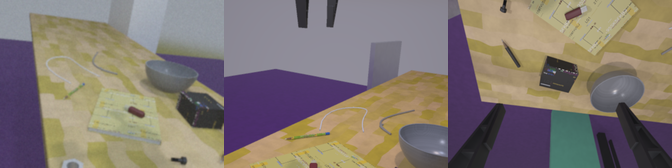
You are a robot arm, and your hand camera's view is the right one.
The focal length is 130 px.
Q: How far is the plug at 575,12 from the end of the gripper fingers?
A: 28.4 centimeters
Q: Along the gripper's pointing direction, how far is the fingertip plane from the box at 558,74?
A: 24.6 centimeters
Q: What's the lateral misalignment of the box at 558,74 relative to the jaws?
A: 0.4 centimeters to the left
